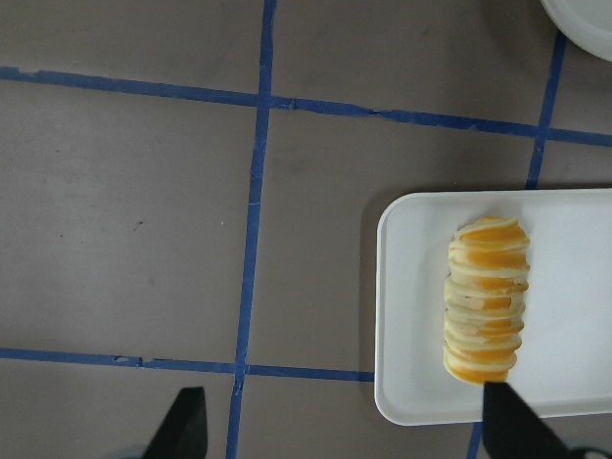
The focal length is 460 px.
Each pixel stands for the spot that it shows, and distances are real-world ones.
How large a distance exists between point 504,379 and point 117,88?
39.8 centimetres

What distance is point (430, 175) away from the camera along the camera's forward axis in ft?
1.268

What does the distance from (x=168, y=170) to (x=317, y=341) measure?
19.8 centimetres

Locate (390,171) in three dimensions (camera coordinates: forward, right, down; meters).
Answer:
(0.384, 0.071, -0.049)

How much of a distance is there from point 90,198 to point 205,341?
156mm

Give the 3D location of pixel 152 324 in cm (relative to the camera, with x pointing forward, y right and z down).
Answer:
(40.2, -13.5, 8.4)

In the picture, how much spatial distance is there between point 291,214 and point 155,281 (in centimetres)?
13.1

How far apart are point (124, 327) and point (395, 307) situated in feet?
0.787

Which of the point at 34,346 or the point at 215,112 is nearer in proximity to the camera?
the point at 215,112

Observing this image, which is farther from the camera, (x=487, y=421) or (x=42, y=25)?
(x=42, y=25)

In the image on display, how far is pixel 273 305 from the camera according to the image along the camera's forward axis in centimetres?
40.5

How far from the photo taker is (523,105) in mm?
378

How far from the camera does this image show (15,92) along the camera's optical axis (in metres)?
0.352

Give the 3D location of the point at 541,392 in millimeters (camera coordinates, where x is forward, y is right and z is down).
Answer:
(438, 228, 158)

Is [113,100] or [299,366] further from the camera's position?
[299,366]

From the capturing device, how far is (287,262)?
397 mm

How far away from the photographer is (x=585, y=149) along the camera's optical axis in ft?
1.277

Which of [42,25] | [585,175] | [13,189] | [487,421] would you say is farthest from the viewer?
[585,175]

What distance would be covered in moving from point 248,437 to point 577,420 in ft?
1.070

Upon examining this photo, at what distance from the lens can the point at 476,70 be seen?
36.9 centimetres

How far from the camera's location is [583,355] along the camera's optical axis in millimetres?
432

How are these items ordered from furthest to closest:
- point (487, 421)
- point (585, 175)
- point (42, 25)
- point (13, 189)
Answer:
1. point (585, 175)
2. point (13, 189)
3. point (42, 25)
4. point (487, 421)

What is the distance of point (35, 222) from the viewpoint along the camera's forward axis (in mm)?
376
